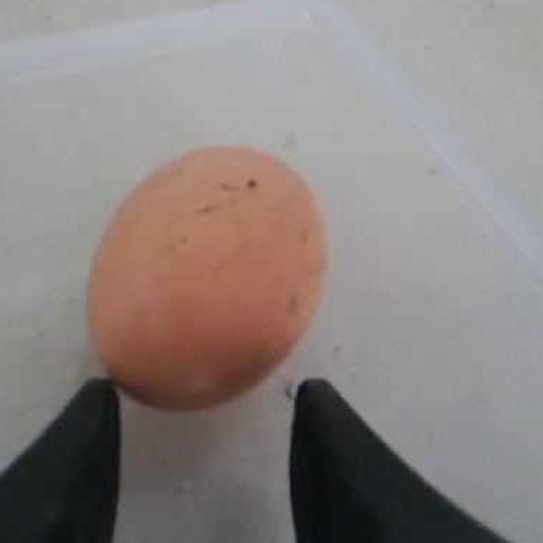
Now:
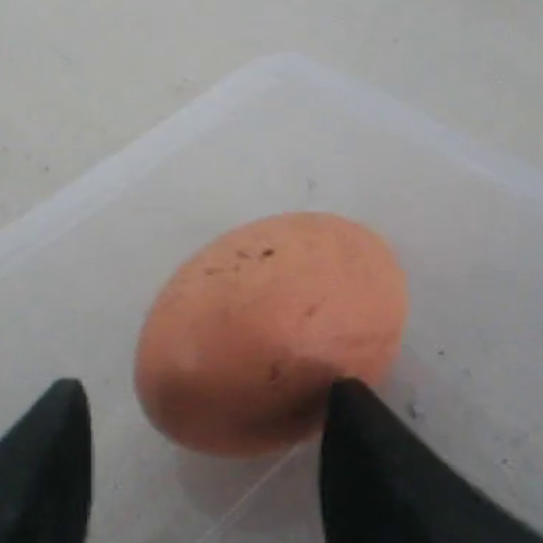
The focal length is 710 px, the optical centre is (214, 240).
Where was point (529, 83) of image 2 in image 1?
[509, 143]
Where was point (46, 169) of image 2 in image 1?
[32, 24]
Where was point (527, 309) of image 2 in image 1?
[435, 339]
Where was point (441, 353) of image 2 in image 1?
[347, 347]
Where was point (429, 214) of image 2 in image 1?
[382, 221]
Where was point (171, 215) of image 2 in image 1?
[141, 122]
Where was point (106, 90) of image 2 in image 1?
out of view
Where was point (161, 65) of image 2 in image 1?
out of view
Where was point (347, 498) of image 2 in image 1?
on the gripper
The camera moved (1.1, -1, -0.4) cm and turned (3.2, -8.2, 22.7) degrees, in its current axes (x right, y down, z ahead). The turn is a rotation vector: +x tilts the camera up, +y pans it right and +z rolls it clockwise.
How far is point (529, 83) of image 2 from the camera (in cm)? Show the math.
In image 1: (509, 143)
Lens distortion: small
Corrected for the turn = (509, 143) rotated by (-3.2, 8.2, -22.7) degrees = (572, 44)
Disparity in x = 572 − 529 = 43 px
Pixels from centre = 572 − 214 = 358 px
Depth = (focal length × move right − pixels from centre × move ahead) ÷ disparity = (710 × 1.1 − 358 × (-0.4)) ÷ 43 = (781 − (-143.2)) ÷ 43 = 924.2 ÷ 43 = 21.5 cm
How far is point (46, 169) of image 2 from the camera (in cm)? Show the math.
In image 1: (32, 24)
Lens distortion: small
Corrected for the turn = (32, 24) rotated by (-3.2, 8.2, -22.7) degrees = (78, 135)
Disparity in y = 135 − 169 = -34 px
Pixels from centre = 135 − 240 = -105 px
Depth = (focal length × move down − pixels from centre × move ahead) ÷ disparity = (710 × (-1) − (-105) × (-0.4)) ÷ (-34) = (-710 − 42) ÷ (-34) = -752 ÷ (-34) = 22.1 cm
